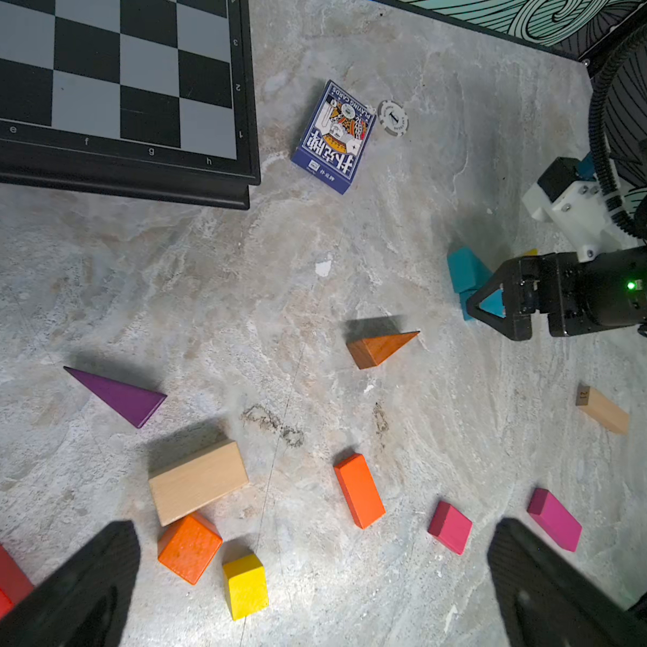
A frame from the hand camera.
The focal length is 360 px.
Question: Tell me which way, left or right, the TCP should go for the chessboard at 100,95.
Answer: left

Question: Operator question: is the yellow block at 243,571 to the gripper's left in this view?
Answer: Yes.

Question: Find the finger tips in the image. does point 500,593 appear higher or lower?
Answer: Lower.

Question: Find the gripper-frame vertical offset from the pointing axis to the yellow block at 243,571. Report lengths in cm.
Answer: 15.8 down

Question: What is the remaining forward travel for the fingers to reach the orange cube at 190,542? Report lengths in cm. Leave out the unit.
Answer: 8.5

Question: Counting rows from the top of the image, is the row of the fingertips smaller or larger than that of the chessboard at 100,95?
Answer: Larger.

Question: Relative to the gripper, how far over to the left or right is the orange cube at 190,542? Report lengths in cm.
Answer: 7.6 left

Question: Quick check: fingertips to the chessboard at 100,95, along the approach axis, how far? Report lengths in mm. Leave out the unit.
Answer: 225

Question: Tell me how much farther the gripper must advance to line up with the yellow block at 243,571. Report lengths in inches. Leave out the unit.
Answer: 3.4

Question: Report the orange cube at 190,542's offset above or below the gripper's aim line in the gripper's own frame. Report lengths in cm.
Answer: 12.7 down

